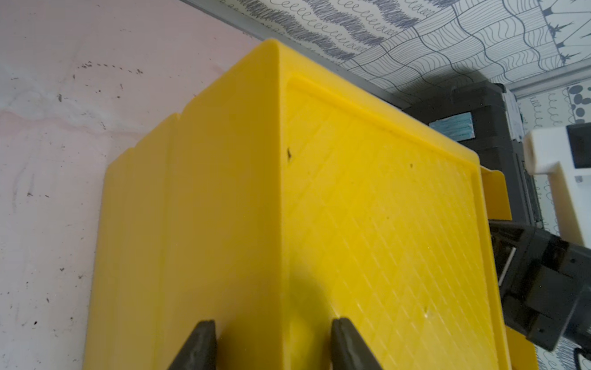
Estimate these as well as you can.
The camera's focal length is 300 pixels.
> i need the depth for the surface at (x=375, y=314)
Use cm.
10.8 cm
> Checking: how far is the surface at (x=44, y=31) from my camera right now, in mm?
227 mm
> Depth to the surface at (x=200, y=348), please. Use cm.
8.1 cm
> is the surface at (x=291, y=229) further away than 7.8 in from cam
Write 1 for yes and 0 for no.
0
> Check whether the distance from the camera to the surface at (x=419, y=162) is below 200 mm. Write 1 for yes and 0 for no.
1
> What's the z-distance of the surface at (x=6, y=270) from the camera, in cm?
19.6 cm
